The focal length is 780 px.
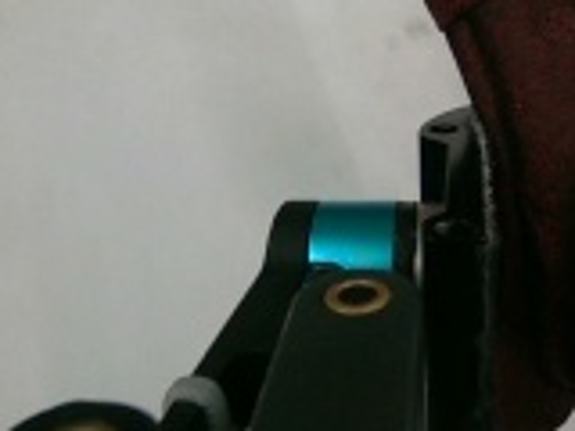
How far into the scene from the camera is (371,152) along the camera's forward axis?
241 mm

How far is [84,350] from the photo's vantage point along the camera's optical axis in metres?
0.235

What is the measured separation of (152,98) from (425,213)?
0.676 ft

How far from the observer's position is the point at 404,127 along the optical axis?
0.242m

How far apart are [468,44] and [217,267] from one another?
0.152 metres

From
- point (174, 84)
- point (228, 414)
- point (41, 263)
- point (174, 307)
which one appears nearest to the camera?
point (228, 414)

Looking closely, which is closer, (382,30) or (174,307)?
(174,307)

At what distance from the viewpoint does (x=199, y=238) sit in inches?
9.55

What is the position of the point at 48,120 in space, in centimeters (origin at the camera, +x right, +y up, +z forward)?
(-7.8, 3.3, 28.5)

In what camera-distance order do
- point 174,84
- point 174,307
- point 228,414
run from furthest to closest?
point 174,84
point 174,307
point 228,414

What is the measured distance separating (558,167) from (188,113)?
7.55 inches

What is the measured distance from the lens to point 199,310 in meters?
0.231

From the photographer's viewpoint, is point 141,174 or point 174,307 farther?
point 141,174

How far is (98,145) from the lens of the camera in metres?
0.272

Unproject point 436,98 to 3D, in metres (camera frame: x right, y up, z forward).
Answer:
(0.047, 0.037, 0.244)

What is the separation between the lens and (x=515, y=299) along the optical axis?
0.314 feet

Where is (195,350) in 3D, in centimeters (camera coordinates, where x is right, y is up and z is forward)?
(-2.3, -3.6, 22.5)

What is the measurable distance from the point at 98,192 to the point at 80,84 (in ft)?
0.160

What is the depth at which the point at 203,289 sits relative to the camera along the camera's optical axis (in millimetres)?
234

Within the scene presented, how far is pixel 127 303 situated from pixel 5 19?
142 mm

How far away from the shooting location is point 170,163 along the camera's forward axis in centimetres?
26.0

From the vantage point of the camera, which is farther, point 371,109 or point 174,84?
point 174,84

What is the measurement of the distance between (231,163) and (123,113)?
1.85 inches
